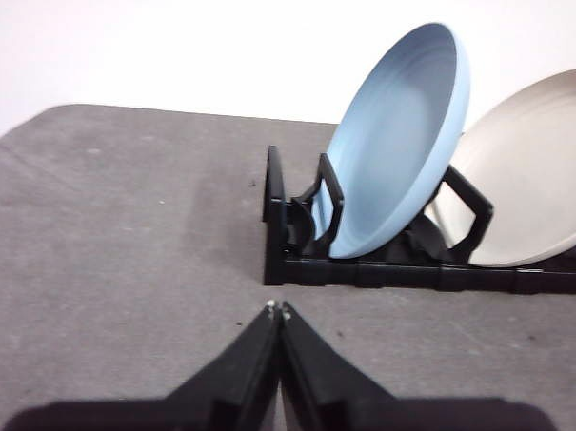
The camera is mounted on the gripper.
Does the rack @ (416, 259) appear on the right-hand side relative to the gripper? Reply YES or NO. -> YES.
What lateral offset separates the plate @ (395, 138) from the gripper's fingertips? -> Should be 4 inches to the right.
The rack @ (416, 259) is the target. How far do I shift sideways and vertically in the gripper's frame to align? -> Move 5 inches to the right and 3 inches down.
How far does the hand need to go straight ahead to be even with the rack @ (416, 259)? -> The rack @ (416, 259): 9 inches.
